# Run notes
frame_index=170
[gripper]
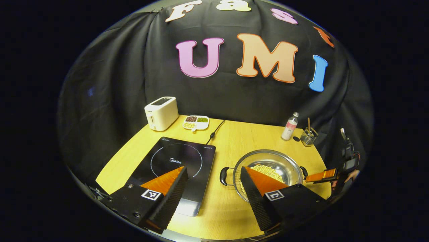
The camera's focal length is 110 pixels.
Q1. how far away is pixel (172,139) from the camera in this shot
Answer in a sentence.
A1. Pixel (172,139) has a depth from the camera of 17.0 inches.

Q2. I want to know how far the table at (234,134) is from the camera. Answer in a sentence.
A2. From where the picture was taken, the table at (234,134) is about 22.8 inches away.

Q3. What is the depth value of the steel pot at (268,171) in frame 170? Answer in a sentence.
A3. From where the picture was taken, the steel pot at (268,171) in frame 170 is about 12.9 inches away.

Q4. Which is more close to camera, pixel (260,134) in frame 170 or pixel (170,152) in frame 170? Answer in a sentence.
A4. When pixel (260,134) in frame 170 and pixel (170,152) in frame 170 are compared by distance to the camera, the closer is pixel (170,152) in frame 170.

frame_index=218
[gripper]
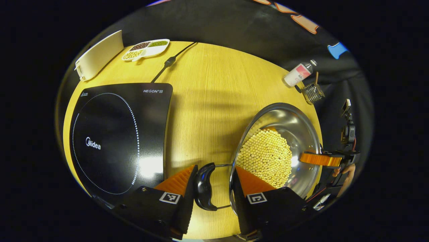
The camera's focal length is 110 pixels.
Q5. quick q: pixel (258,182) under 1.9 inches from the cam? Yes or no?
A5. no

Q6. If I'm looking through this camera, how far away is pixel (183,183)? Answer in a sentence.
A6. Pixel (183,183) is at a depth of 3.5 inches.

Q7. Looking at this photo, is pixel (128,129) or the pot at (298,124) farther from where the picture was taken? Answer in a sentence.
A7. In this photo, of pixel (128,129) and the pot at (298,124), the more distant one is the pot at (298,124).

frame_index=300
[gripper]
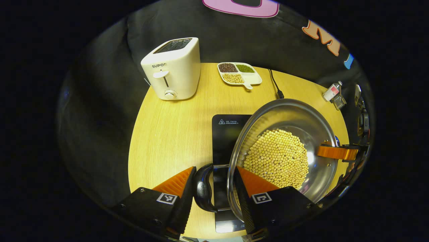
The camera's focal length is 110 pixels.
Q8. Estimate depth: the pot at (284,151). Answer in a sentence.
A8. The estimated depth of the pot at (284,151) from the camera is 7.2 inches.

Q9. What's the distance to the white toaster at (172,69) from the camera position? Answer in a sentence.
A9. The white toaster at (172,69) has a depth from the camera of 7.3 inches.

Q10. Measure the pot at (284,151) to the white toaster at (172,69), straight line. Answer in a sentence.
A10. Measured point to point, the pot at (284,151) and the white toaster at (172,69) are 12.1 inches apart.

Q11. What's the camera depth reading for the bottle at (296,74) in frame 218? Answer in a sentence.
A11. The distance from the camera to the bottle at (296,74) in frame 218 is 10.5 inches.

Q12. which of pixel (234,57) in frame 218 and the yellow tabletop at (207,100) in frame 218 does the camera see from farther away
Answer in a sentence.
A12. Between pixel (234,57) in frame 218 and the yellow tabletop at (207,100) in frame 218, the object deeper in the scene is pixel (234,57) in frame 218.

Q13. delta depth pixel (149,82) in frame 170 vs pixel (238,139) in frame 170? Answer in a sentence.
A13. The distance from the camera to pixel (149,82) in frame 170 exceeds that to pixel (238,139) in frame 170 by 3.9 inches.

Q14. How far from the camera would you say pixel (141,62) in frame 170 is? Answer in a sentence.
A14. Seen from the camera, pixel (141,62) in frame 170 lies at a depth of 21.1 inches.

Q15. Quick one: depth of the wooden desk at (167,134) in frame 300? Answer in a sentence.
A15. The wooden desk at (167,134) in frame 300 sits 9.5 inches from the camera.

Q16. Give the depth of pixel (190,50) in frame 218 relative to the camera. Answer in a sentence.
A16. The distance from the camera to pixel (190,50) in frame 218 is 10.5 inches.

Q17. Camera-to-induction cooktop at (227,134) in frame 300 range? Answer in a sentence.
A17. The induction cooktop at (227,134) in frame 300 is at a depth of 8.0 inches.

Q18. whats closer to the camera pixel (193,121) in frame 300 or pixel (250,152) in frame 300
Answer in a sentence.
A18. The nearer to the camera, of pixel (193,121) in frame 300 and pixel (250,152) in frame 300, is pixel (250,152) in frame 300.

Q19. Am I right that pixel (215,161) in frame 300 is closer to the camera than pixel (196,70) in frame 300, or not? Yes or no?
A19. yes

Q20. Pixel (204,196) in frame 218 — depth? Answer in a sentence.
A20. Pixel (204,196) in frame 218 appears at a camera distance of 3.5 inches.

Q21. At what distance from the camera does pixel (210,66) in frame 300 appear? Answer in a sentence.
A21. In camera coordinates, pixel (210,66) in frame 300 has a depth of 15.0 inches.

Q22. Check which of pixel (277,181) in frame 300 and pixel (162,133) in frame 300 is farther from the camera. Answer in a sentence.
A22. Looking at pixel (277,181) in frame 300 and pixel (162,133) in frame 300, the one further back is pixel (162,133) in frame 300.

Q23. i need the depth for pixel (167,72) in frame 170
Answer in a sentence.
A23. Relative to the camera, pixel (167,72) in frame 170 sits at a depth of 23.1 inches.

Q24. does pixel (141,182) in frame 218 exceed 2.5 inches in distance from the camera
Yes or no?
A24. yes

